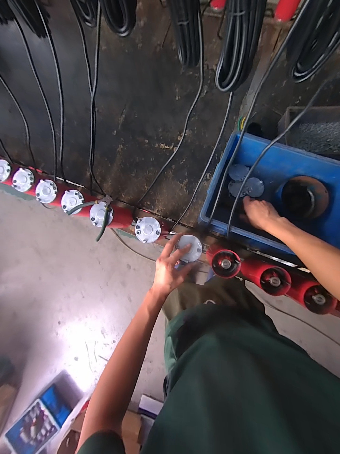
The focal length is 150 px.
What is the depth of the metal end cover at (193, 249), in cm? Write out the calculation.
Edges: (187, 234), (187, 263)
True size across the view ≈ 8.0 cm
Apparent size = 263 − 234 = 29 px
Distance = focal length × true size / apparent size = 150 × 8.0 / 29 = 41.4 cm
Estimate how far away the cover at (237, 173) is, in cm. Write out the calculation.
Edges: (228, 172), (248, 172)
True size across the view ≈ 7.6 cm
Apparent size = 248 − 228 = 20 px
Distance = focal length × true size / apparent size = 150 × 7.6 / 20 = 57.0 cm
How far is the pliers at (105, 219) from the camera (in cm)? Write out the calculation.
Edges: (69, 210), (100, 239)
True size across the view ≈ 12.6 cm
Apparent size = √((100 − 69)² + (239 − 210)²) = 42 px
Distance = focal length × true size / apparent size = 150 × 12.6 / 42 = 45.0 cm
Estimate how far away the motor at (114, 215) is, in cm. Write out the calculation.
Edges: (89, 211), (131, 223)
True size across the view ≈ 15.4 cm
Apparent size = √((131 − 89)² + (223 − 211)²) = 44 px
Distance = focal length × true size / apparent size = 150 × 15.4 / 44 = 52.5 cm
